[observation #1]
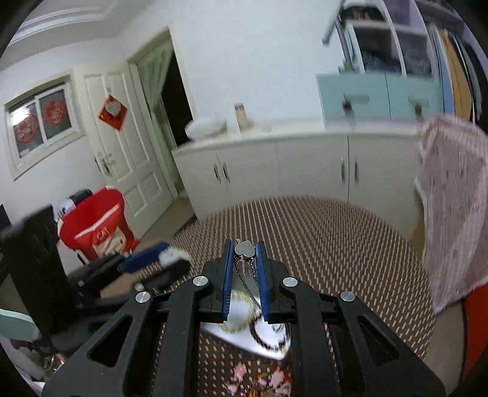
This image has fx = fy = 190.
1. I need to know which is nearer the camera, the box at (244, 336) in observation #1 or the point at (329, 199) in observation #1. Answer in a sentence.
The box at (244, 336) in observation #1 sits closer.
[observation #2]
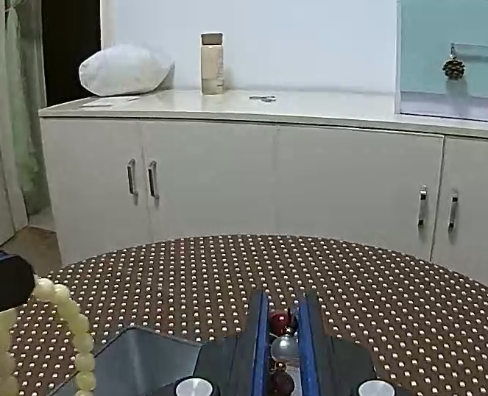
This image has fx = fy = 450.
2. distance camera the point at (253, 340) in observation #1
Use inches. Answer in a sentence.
It's about 8 inches away.
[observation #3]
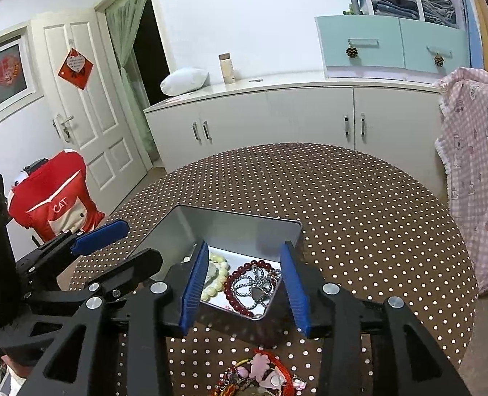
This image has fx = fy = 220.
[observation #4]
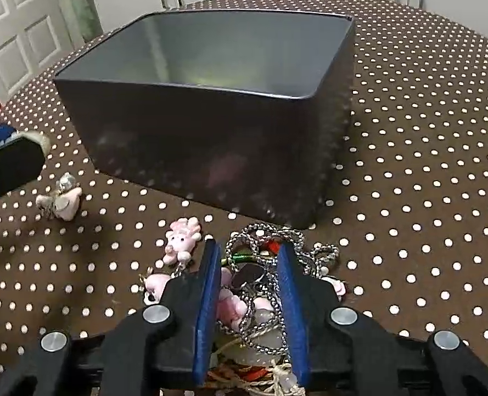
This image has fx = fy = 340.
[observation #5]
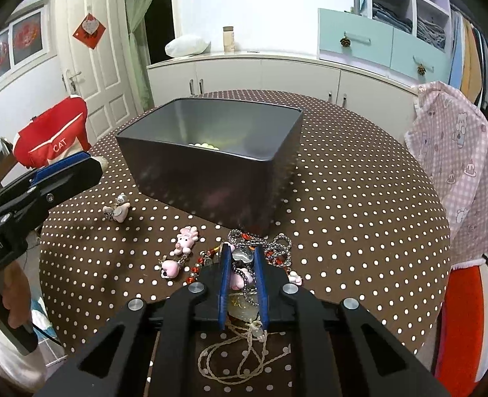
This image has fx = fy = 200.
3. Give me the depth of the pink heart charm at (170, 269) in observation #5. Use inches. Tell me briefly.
Approximately 5 inches.
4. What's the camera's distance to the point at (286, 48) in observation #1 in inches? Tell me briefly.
Close to 38 inches.
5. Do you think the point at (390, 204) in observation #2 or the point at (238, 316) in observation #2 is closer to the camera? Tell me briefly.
Going with the point at (238, 316) in observation #2.
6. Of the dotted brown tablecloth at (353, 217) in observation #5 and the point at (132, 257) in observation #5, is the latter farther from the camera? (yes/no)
no
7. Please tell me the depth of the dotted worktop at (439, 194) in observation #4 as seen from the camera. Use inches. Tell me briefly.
Approximately 6 inches.
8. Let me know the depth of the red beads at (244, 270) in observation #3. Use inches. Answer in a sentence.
Its depth is about 9 inches.
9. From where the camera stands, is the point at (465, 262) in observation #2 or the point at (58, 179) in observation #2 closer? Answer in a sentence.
The point at (465, 262) in observation #2 is nearer.
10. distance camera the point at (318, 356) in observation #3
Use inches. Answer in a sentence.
Its depth is about 6 inches.
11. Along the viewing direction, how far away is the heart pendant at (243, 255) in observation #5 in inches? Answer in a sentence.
The camera is 4 inches from the heart pendant at (243, 255) in observation #5.
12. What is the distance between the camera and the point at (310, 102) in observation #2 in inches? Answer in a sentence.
I'd estimate 47 inches.
